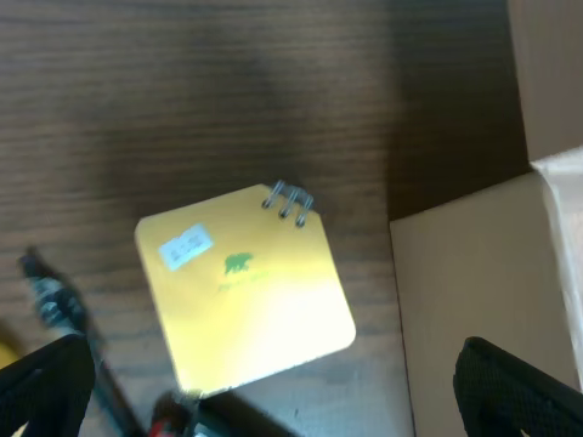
Query: Distance of the spot at column 115, row 142 from the lens?
Result: I'd estimate 18.0 centimetres.
Query: Distance of the spot at column 260, row 223 from the lens?
Result: I'd estimate 17.5 centimetres.
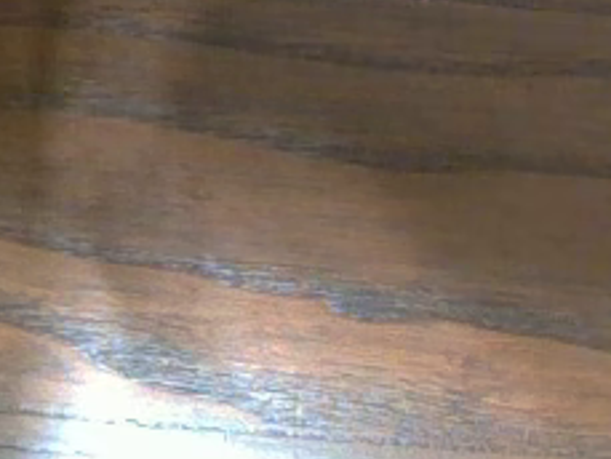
Query: Distance of the spot at column 54, row 430 from the lens?
Result: I'd estimate 15.3 centimetres.
Query: Distance of the spot at column 497, row 340 from the lens?
Result: I'd estimate 15.2 centimetres.
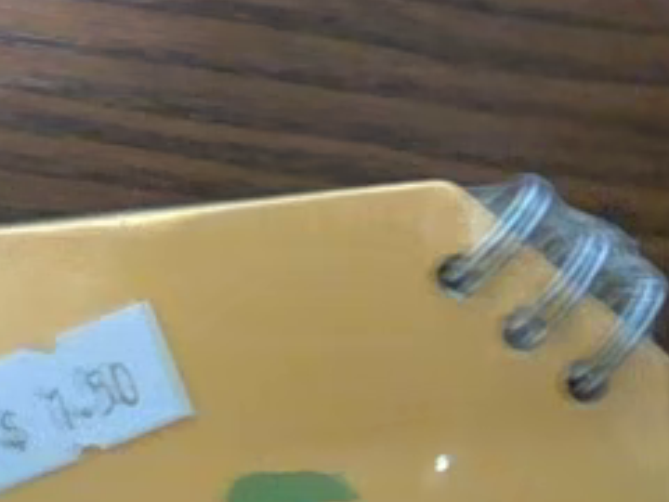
Query: Distance of the spot at column 439, row 333 from the lens?
Result: I'd estimate 8.9 centimetres.
Query: Distance of the spot at column 441, row 135 from the lens?
Result: I'd estimate 10.3 centimetres.
